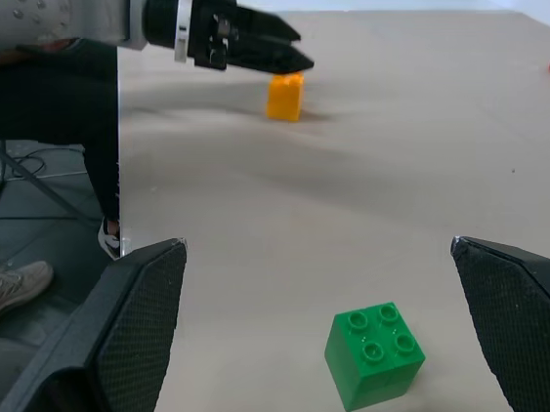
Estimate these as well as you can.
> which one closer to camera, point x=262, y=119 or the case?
not in this picture
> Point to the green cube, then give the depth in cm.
x=375, y=354, 16.2 centimeters
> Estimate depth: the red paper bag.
no red paper bag visible
